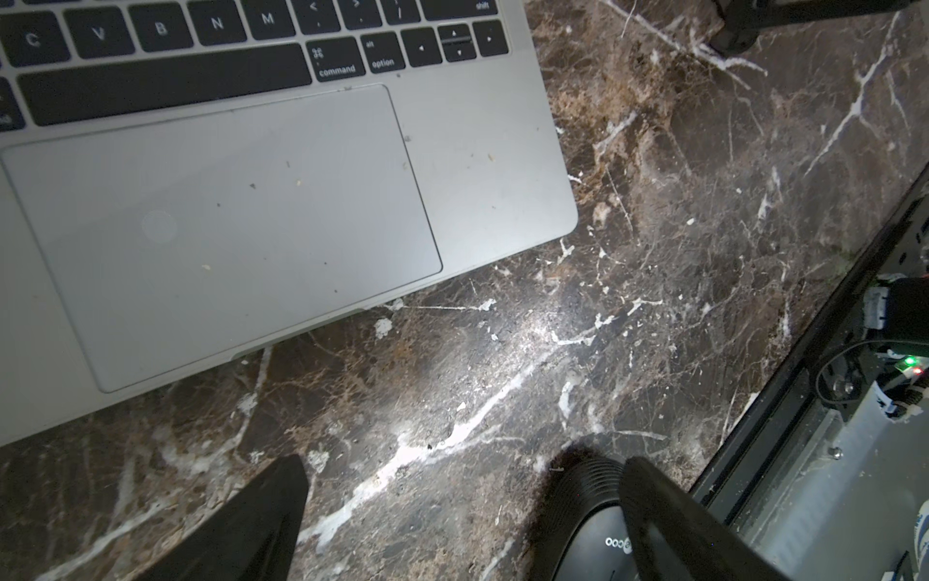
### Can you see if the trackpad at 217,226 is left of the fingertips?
Yes.

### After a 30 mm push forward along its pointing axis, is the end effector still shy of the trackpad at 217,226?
Yes.

